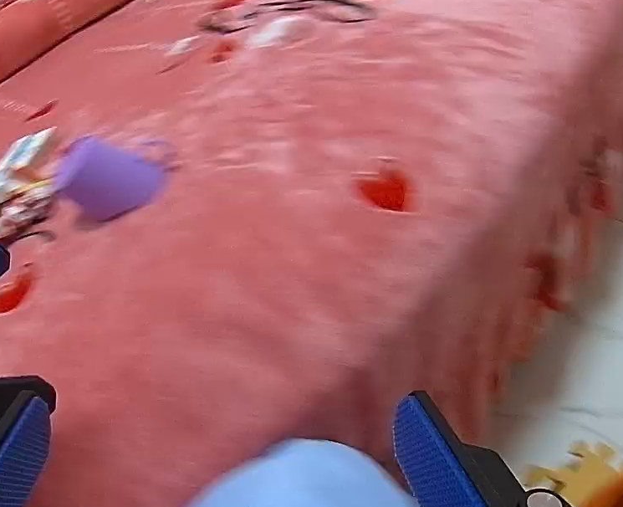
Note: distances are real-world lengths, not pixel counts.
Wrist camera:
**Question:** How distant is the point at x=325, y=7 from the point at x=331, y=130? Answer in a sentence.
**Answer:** I'd say 12.1 in.

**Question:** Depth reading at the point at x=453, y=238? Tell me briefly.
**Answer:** Around 14.1 in.

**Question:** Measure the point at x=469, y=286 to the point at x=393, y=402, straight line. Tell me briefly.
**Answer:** Best guess: 4.2 in.

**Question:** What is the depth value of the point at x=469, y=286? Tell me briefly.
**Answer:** About 15.4 in.

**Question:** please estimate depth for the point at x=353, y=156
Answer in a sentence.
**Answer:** I'd say 15.2 in.

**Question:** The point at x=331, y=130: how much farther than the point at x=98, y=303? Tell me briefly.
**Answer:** Roughly 3.4 in.

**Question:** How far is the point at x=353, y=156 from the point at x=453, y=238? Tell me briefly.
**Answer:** Estimated: 3.8 in.

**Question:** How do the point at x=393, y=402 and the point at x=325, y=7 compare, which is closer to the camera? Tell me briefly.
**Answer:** Going with the point at x=393, y=402.

